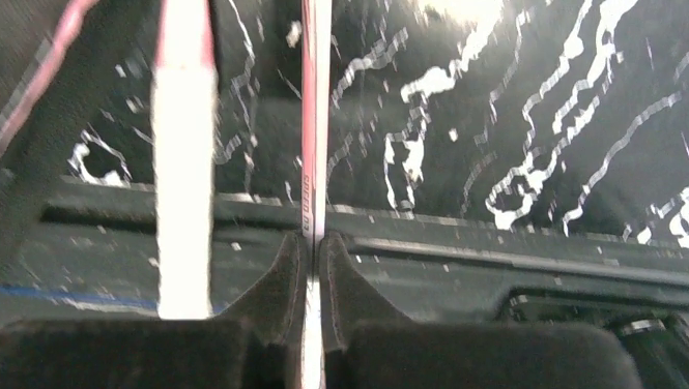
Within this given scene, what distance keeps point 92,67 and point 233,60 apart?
0.06m

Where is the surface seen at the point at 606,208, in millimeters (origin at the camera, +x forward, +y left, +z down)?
(246, -140, 7)

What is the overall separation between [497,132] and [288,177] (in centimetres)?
10.2

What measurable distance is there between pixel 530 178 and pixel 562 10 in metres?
0.08

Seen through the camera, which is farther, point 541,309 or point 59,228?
point 541,309

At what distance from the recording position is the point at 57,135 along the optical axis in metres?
0.20

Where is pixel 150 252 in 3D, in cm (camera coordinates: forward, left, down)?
(26.0, 11.5, 3.5)

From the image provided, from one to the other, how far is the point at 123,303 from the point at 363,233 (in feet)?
0.54

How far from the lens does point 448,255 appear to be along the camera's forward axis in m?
0.27

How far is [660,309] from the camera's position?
0.988 ft

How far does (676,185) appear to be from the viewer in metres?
0.24

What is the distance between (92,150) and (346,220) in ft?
0.43

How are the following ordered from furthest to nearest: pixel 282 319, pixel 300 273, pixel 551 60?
pixel 551 60, pixel 300 273, pixel 282 319

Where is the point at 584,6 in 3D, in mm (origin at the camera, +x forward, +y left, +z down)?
(176, -93, -73)

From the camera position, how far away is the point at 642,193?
0.787 ft

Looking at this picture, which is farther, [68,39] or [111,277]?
[111,277]

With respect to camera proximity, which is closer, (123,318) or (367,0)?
(367,0)

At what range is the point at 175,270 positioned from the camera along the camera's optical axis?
0.23 metres

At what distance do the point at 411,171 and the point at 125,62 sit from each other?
13.9 centimetres

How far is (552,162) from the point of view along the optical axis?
22.5cm

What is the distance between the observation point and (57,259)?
260 millimetres

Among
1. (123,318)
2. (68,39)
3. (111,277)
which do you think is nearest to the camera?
(68,39)

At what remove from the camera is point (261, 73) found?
18.8cm
